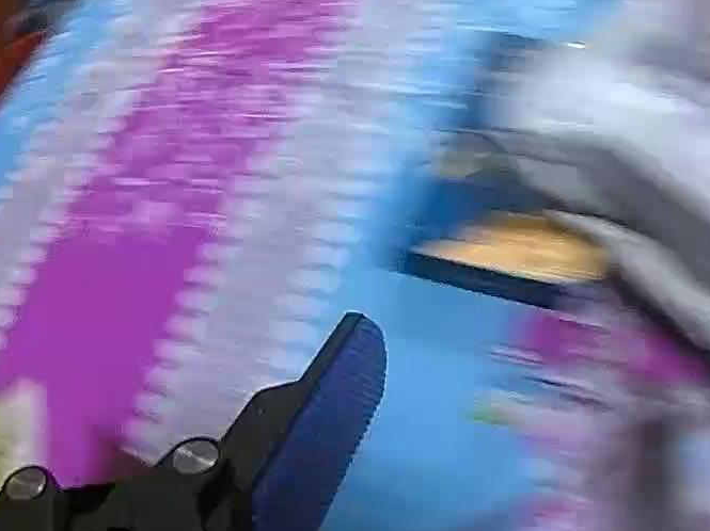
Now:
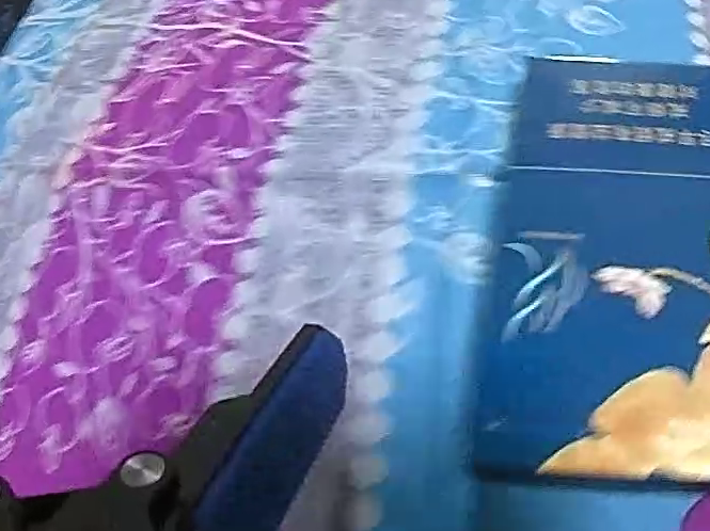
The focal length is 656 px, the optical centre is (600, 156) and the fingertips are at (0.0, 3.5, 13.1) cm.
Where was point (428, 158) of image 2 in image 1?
[404, 96]
